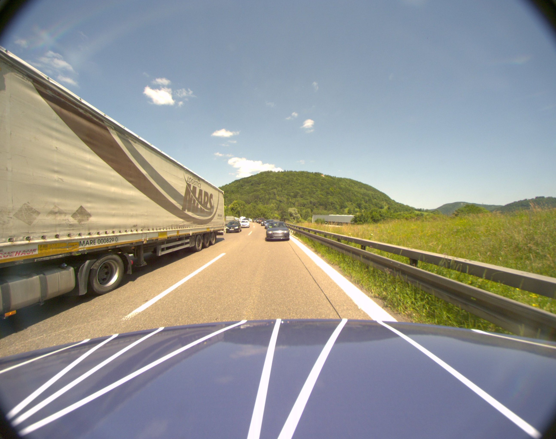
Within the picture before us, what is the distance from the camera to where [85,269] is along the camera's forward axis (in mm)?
3920

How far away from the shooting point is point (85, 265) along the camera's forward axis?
4.10 meters

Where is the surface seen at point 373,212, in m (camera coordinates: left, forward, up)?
(-37.58, 77.57, 3.43)

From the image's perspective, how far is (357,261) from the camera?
18.0 ft

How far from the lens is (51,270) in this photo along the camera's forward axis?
4001 mm

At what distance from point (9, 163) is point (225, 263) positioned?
5722mm

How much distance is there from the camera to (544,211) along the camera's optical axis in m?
8.32

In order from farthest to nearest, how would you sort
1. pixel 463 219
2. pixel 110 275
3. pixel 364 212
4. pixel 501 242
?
pixel 364 212
pixel 463 219
pixel 501 242
pixel 110 275

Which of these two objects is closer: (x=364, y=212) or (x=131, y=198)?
(x=131, y=198)

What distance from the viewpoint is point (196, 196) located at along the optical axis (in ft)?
32.6

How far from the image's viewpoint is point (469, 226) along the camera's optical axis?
1107 centimetres

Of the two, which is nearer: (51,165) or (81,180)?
(51,165)

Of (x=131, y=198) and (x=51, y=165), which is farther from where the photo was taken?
(x=131, y=198)

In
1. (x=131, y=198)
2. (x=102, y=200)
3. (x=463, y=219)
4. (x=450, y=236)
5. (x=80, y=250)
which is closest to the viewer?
(x=80, y=250)

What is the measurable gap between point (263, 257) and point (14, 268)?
266 inches

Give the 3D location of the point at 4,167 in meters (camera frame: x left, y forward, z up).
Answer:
(3.86, 2.75, 0.76)

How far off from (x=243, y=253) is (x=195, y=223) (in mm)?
2782

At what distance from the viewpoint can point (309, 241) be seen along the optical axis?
11.8 meters

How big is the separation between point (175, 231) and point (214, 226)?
5.22 m

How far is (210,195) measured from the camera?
12.2 meters

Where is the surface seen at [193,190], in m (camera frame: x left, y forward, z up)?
(4.20, 9.56, 1.53)

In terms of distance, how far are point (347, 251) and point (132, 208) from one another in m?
6.19

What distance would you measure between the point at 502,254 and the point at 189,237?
1086 centimetres
